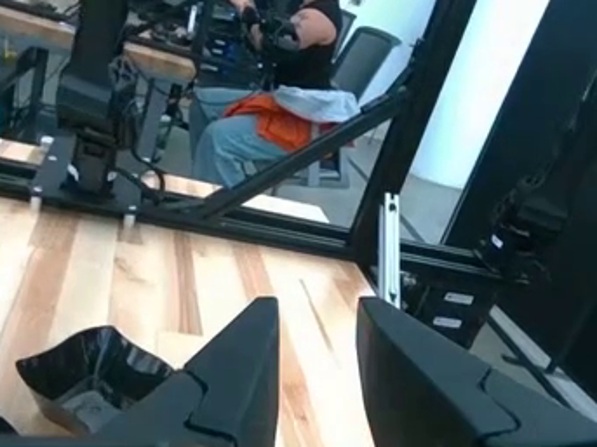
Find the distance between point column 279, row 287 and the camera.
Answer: Roughly 648 mm.
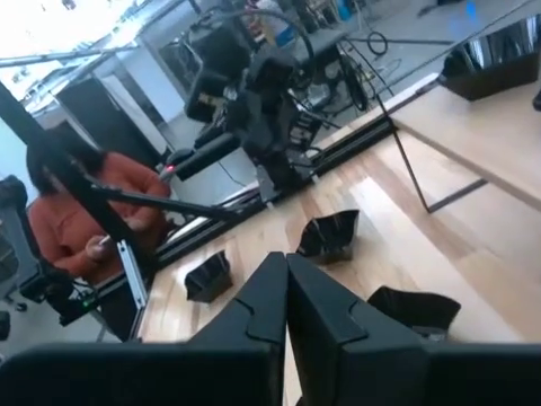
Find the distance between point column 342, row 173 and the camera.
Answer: Roughly 706 mm.
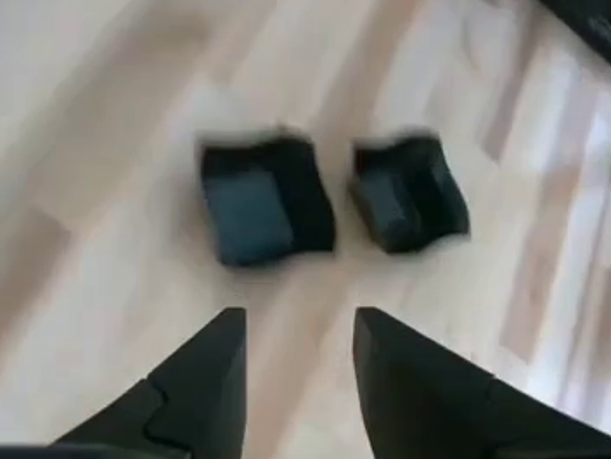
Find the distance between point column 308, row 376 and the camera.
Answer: Roughly 378 mm.
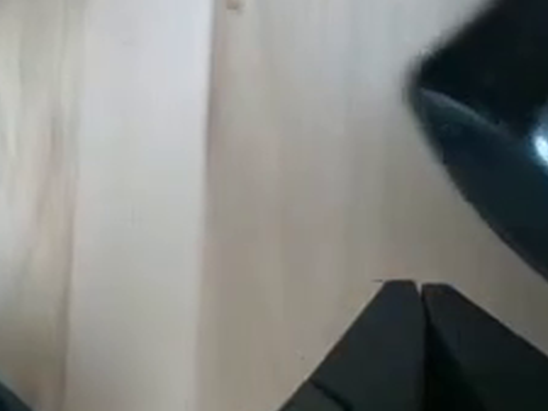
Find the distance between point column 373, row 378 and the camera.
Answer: Roughly 75 mm.
